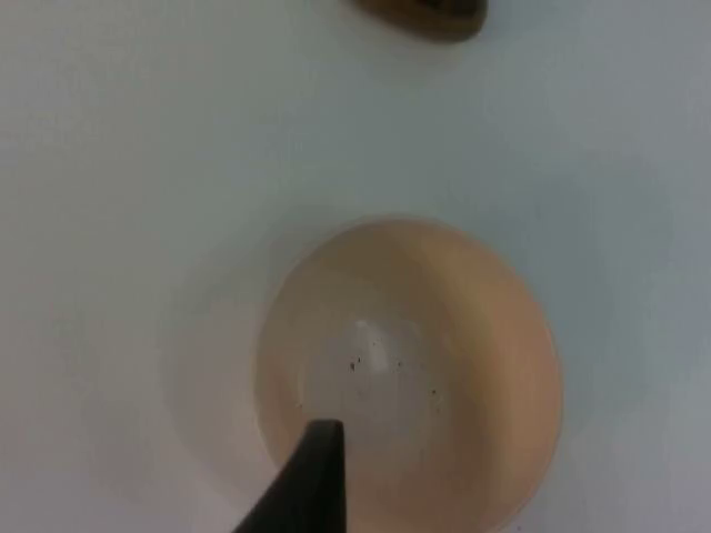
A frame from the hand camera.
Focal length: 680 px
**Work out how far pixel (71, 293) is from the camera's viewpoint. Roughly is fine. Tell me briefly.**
32 cm or so.

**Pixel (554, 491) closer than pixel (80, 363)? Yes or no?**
no

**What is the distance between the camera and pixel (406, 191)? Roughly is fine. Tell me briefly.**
Depth: 40 cm.

